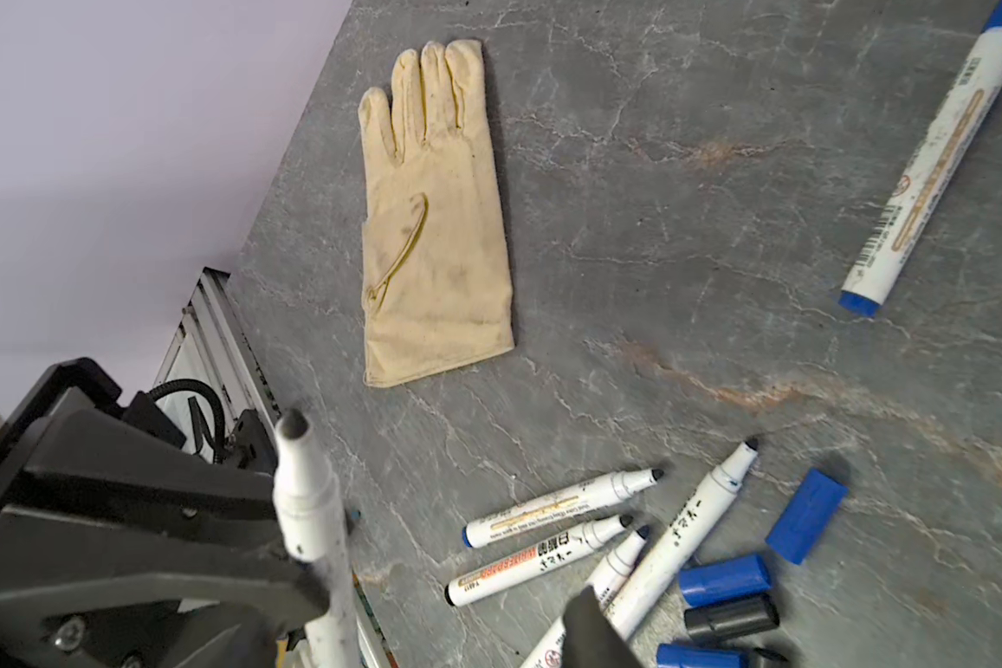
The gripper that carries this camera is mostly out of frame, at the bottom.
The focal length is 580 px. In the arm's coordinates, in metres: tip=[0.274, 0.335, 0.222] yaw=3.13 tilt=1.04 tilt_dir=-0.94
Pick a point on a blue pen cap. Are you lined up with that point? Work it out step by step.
Blue pen cap: pixel (734, 579)
Going straight down, the gripper lands at: (779, 558)
Gap right in the picture: about -0.018 m
Gap up in the picture: about -0.008 m
Picture right, in the arm's axes = (cos(yaw), sin(yaw)) = (cos(3.13), sin(3.13)) = (-1.000, 0.012)
Picture up, in the arm's axes = (-sin(yaw), cos(yaw)) = (-0.012, -1.000)
Move = gap right * picture right + gap up * picture up = -0.018 * (-1.000, 0.012) + (-0.008) * (-0.012, -1.000) = (0.018, 0.008) m
Target = tip + move = (0.274, 0.335) + (0.018, 0.008) = (0.292, 0.343) m
Distance to move = sqrt(0.018^2 + 0.008^2) = 0.01970 m
Lined up (within 0.02 m)? 0.01970 < 0.02, so yes
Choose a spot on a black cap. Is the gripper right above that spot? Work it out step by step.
Black cap: pixel (769, 665)
Going straight down, the gripper lands at: (779, 558)
Gap right in the picture: about -0.010 m
Gap up in the picture: about -0.037 m
Picture right, in the arm's axes = (cos(yaw), sin(yaw)) = (cos(3.13), sin(3.13)) = (-1.000, 0.012)
Picture up, in the arm's axes = (-sin(yaw), cos(yaw)) = (-0.012, -1.000)
Move = gap right * picture right + gap up * picture up = -0.010 * (-1.000, 0.012) + (-0.037) * (-0.012, -1.000) = (0.010, 0.037) m
Target = tip + move = (0.274, 0.335) + (0.010, 0.037) = (0.284, 0.372) m
Distance to move = sqrt(0.010^2 + 0.037^2) = 0.038 m
Lined up (within 0.02 m)? 0.038 >= 0.02, so no
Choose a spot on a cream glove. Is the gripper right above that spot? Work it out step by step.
Cream glove: pixel (434, 236)
Going straight down, the gripper lands at: (779, 558)
Gap right in the picture: about -0.187 m
Gap up in the picture: about 0.189 m
Picture right, in the arm's axes = (cos(yaw), sin(yaw)) = (cos(3.13), sin(3.13)) = (-1.000, 0.012)
Picture up, in the arm's axes = (-sin(yaw), cos(yaw)) = (-0.012, -1.000)
Move = gap right * picture right + gap up * picture up = -0.187 * (-1.000, 0.012) + 0.189 * (-0.012, -1.000) = (0.185, -0.191) m
Target = tip + move = (0.274, 0.335) + (0.185, -0.191) = (0.459, 0.144) m
Distance to move = sqrt(0.185^2 + (-0.191)^2) = 0.266 m
Lined up (within 0.02 m)? 0.266 >= 0.02, so no
